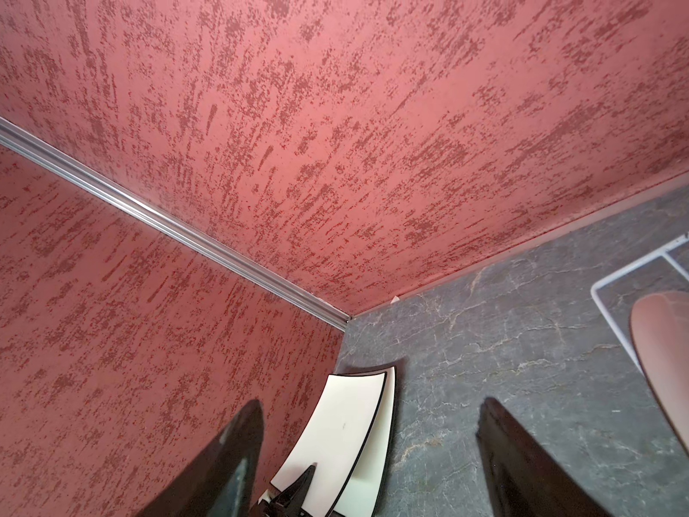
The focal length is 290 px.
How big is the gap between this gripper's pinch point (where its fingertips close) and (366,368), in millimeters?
570

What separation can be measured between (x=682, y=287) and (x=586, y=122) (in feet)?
0.585

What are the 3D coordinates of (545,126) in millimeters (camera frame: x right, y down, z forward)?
(228, -139, 308)

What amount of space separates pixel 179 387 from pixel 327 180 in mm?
506

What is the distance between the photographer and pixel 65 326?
575 mm

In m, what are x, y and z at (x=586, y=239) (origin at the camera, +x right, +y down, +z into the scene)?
(0.310, -0.022, 0.347)

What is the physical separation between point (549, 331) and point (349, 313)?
1.860 feet

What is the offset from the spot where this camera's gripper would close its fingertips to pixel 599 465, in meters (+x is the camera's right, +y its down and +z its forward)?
(0.222, 0.125, 0.152)

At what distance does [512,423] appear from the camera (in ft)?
0.242

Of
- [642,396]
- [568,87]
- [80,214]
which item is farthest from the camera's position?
[80,214]

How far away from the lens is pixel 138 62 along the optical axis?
15.87 inches

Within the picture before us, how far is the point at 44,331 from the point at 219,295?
11.37 inches

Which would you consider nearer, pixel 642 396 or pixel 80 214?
pixel 642 396

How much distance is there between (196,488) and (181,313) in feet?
2.273

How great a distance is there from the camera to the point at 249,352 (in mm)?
722

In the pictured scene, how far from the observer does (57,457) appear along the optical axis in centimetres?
51.8

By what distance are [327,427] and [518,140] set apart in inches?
22.16

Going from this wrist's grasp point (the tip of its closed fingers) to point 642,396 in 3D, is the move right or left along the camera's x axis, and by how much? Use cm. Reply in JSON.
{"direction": "right", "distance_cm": 26.0}

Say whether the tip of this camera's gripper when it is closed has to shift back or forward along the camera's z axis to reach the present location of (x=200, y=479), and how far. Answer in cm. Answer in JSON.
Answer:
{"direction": "back", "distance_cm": 2.6}

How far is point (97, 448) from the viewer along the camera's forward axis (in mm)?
544

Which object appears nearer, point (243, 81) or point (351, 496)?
point (243, 81)

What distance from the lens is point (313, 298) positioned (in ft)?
2.718

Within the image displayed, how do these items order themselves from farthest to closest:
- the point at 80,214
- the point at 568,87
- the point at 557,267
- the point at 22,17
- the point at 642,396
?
the point at 80,214 > the point at 22,17 > the point at 557,267 > the point at 568,87 > the point at 642,396

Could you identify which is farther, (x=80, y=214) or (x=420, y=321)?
(x=80, y=214)

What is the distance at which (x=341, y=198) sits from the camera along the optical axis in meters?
0.490

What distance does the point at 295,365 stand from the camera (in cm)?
76.7

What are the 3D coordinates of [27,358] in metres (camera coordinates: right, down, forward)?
(-0.533, 0.158, 0.539)
